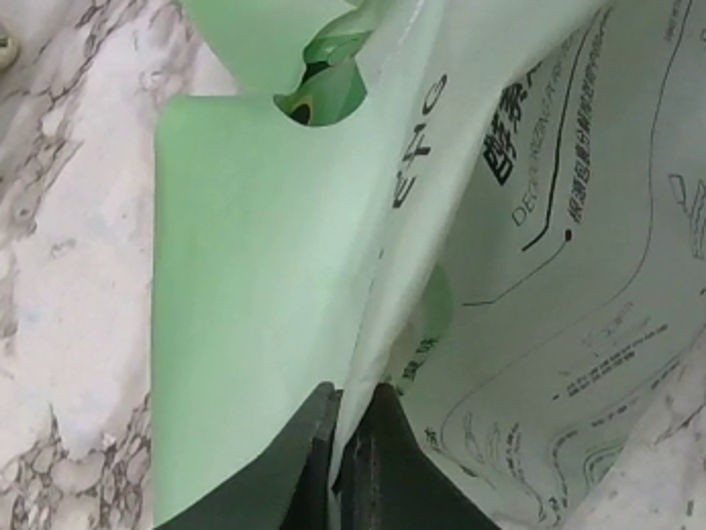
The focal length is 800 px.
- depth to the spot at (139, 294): 14 inches
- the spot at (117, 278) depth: 14 inches
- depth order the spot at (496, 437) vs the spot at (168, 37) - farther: The spot at (168, 37)
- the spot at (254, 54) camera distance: 10 inches
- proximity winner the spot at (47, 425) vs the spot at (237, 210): The spot at (237, 210)
